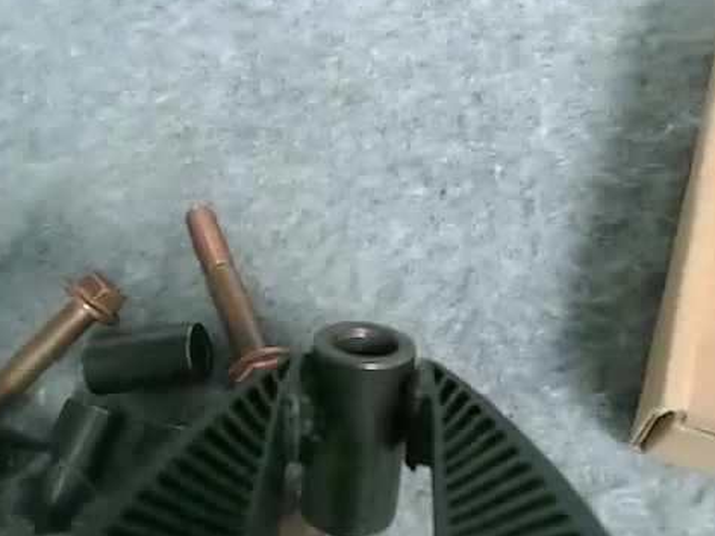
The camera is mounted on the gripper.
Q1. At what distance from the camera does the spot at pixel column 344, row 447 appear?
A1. about 12.3 centimetres

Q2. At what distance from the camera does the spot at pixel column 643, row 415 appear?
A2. about 16.0 centimetres

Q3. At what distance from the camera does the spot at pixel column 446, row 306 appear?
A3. about 20.5 centimetres

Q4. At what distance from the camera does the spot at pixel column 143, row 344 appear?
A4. about 20.5 centimetres

